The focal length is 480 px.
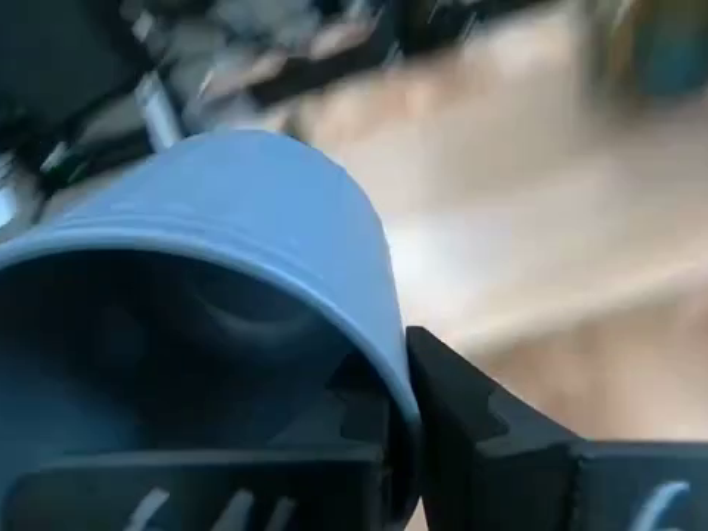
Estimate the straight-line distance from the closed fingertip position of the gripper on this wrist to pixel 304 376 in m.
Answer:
0.047

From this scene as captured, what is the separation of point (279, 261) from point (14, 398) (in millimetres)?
76

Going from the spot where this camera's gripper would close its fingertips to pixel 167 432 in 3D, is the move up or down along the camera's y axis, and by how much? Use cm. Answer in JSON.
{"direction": "down", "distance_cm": 2.7}

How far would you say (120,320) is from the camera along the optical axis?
0.132 m

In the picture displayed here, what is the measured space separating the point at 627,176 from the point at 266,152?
9.08 inches

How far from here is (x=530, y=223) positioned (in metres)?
0.270

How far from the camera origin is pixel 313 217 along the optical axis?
0.095 metres

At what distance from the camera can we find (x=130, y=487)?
0.034 m

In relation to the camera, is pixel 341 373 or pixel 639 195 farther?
pixel 639 195

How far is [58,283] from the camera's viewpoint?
0.363 feet

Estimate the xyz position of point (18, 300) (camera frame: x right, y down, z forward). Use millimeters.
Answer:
(-70, 7, 100)

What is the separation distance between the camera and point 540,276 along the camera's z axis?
248 mm

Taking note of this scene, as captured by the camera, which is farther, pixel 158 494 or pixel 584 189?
pixel 584 189

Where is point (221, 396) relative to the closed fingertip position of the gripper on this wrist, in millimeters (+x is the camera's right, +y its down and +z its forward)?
(-50, 21, 33)

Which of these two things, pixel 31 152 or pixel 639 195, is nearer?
pixel 639 195

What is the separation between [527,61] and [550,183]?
1.230ft

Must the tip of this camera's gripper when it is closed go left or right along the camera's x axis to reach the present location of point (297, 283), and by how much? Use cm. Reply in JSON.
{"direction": "left", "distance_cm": 1.9}

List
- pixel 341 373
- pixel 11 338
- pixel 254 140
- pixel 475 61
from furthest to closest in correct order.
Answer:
pixel 475 61, pixel 254 140, pixel 11 338, pixel 341 373

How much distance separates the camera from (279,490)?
1.36 inches

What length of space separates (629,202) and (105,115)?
2.554 feet

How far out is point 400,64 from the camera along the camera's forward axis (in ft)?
2.181

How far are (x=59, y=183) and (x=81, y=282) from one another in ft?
2.529

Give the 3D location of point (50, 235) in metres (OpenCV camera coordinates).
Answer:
(-0.043, -0.004, 0.067)

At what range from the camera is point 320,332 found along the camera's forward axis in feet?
0.497

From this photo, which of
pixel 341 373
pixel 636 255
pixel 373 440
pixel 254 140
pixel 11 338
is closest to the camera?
pixel 373 440

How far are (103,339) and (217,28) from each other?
60.4cm

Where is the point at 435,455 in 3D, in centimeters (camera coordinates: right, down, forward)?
(1.3, 3.0, 7.4)
